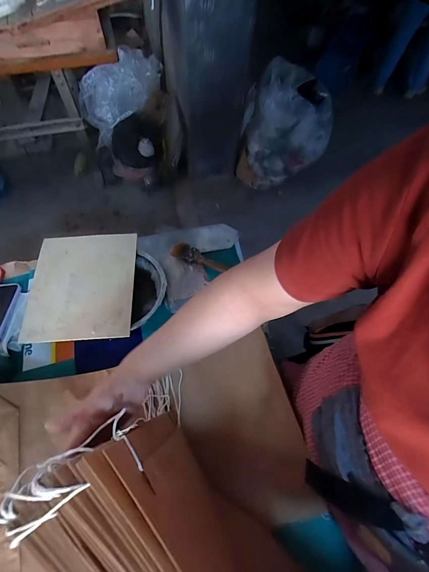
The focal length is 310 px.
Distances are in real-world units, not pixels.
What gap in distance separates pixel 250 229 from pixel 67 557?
4.922 ft

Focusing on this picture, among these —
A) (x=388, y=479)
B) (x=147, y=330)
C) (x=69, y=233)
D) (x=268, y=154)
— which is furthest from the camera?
(x=69, y=233)

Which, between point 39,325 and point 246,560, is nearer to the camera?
point 246,560

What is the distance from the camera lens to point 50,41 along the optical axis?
135.5cm

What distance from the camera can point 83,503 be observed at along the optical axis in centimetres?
26.3

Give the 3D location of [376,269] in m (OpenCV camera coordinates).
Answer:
(0.130, -0.013, 0.246)

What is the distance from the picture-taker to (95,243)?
2.575 feet

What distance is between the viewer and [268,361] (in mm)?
607

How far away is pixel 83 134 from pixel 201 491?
1890 mm

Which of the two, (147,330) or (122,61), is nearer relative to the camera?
(147,330)

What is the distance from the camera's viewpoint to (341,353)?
472 millimetres

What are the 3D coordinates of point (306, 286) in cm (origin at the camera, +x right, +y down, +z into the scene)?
(9.2, 0.0, 30.8)

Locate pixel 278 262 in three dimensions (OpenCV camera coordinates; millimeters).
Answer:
(69, -25, 328)

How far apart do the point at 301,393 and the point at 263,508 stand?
219mm

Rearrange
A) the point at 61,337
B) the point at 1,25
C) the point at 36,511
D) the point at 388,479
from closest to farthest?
1. the point at 36,511
2. the point at 388,479
3. the point at 61,337
4. the point at 1,25

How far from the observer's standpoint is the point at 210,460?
59.3 cm

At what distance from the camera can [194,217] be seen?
6.283 feet

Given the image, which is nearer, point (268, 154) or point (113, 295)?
point (113, 295)

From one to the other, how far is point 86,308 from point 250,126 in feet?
4.349

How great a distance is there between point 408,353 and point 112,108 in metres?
2.175

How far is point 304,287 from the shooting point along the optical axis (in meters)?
0.312

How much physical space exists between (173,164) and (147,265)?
1232mm

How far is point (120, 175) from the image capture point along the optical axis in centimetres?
202.1
